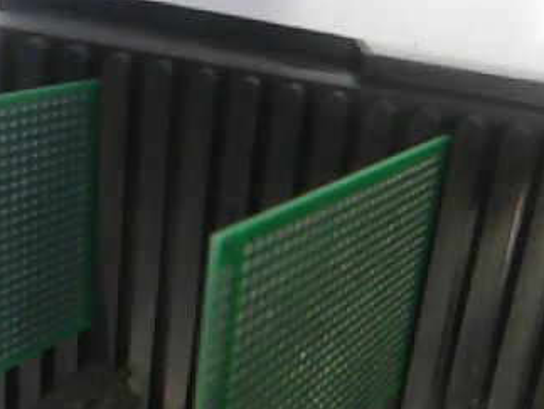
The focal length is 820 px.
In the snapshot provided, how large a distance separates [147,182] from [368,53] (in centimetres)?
6.0

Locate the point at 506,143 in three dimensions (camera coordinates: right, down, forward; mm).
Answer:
(48, -12, 166)

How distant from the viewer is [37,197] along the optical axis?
177mm

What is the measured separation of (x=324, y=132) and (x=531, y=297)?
0.187 ft

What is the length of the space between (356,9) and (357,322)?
0.083m

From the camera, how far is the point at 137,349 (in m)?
0.201

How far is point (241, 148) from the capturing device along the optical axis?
0.590 ft

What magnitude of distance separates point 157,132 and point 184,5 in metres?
0.044

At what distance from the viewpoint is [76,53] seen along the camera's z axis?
180 millimetres

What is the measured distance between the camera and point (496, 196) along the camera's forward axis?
169mm

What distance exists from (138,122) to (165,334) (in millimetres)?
51

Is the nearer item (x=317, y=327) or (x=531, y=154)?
(x=317, y=327)

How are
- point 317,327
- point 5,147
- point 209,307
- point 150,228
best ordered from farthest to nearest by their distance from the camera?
point 150,228
point 5,147
point 317,327
point 209,307

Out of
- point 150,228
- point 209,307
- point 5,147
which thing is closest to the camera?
point 209,307

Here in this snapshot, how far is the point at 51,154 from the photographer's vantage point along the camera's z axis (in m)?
0.177

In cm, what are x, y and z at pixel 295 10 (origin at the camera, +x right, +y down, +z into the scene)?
(0.6, -4.7, 20.4)

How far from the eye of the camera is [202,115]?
179 mm

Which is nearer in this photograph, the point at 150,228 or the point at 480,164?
the point at 480,164

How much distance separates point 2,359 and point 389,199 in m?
0.091

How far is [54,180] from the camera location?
180 mm

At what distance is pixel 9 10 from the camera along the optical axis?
216 millimetres

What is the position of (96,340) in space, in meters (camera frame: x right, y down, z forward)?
(-0.042, 0.033, 0.203)

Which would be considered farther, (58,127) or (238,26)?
(238,26)
